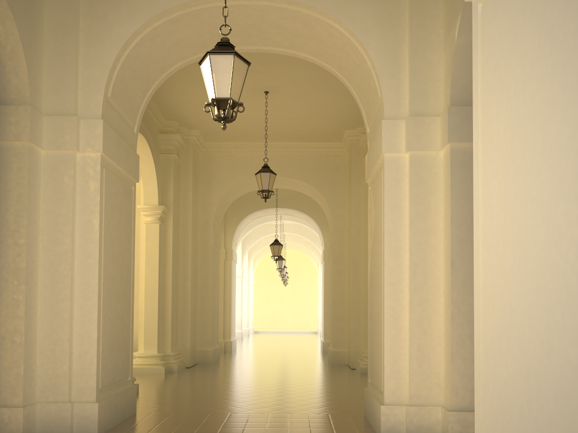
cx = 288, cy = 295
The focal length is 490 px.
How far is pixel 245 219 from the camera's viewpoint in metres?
19.6

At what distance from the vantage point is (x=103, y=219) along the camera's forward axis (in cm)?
641

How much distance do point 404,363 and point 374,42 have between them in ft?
13.4

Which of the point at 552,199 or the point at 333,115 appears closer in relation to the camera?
the point at 552,199

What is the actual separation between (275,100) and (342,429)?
8284mm

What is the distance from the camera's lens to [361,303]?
1366 centimetres

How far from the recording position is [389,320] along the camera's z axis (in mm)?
6172

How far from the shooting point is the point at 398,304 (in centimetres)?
618

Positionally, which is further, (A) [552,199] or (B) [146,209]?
(B) [146,209]

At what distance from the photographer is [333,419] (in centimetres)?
723

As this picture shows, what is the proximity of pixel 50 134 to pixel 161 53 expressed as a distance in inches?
81.8

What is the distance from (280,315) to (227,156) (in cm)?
2713

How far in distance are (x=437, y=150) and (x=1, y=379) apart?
5.91 m

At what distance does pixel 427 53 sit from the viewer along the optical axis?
618 centimetres

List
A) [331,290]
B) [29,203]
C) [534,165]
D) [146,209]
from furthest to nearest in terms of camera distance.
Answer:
[331,290] > [146,209] > [29,203] > [534,165]

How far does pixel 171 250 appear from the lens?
1301 centimetres

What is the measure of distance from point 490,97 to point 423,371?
151 inches

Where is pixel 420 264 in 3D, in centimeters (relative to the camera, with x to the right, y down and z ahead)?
(162, -38, 609)

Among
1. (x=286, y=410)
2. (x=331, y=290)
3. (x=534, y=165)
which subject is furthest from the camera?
(x=331, y=290)

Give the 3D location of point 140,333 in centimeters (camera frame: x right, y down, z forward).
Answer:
(-388, 100, 1295)

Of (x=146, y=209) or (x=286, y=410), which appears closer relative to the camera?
(x=286, y=410)

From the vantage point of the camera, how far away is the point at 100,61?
6328 millimetres

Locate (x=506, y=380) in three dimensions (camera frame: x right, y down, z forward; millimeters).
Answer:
(1143, 447, 2597)
